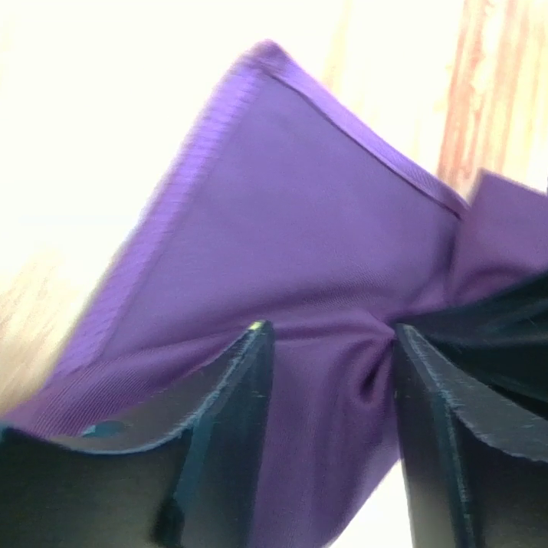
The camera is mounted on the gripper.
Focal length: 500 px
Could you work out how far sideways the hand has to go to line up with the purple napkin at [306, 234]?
Left: 9 mm
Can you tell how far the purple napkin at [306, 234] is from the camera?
165 mm
